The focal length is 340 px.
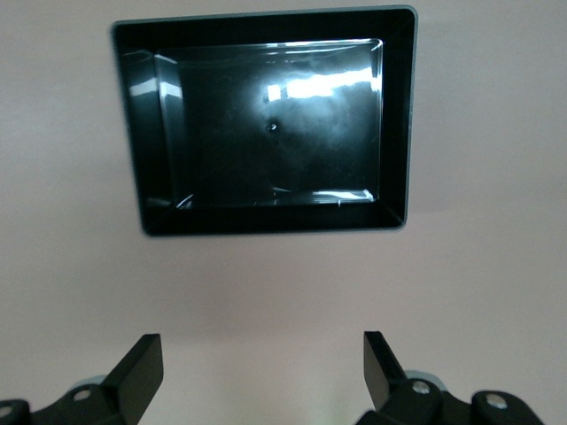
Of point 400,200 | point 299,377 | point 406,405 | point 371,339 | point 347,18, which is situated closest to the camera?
point 406,405

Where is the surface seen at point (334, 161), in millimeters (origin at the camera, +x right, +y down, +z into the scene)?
(69, -75, 489)

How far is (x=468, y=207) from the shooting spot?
0.500 metres

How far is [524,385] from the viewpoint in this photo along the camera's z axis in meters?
0.583

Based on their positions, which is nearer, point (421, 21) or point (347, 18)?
point (347, 18)

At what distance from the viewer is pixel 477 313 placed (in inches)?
21.57

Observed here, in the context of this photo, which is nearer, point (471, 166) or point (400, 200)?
point (400, 200)

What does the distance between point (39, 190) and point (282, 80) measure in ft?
1.312

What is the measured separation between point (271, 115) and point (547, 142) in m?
0.383

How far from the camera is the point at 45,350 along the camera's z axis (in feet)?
1.954

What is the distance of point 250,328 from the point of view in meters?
0.570

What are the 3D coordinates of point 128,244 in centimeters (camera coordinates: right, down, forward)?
(-24.7, 4.9, 53.5)

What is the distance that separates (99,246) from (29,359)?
0.887ft

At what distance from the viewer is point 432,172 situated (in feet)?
1.599

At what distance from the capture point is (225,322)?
568 mm

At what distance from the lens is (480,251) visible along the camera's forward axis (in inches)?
20.39

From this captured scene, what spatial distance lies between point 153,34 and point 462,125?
0.415 m
